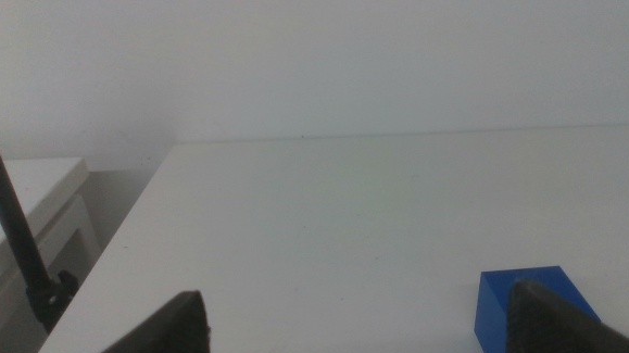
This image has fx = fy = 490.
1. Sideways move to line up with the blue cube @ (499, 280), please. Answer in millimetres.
I'd say 90 mm to the right.
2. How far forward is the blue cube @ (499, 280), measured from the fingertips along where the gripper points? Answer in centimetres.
16.2 cm ahead.
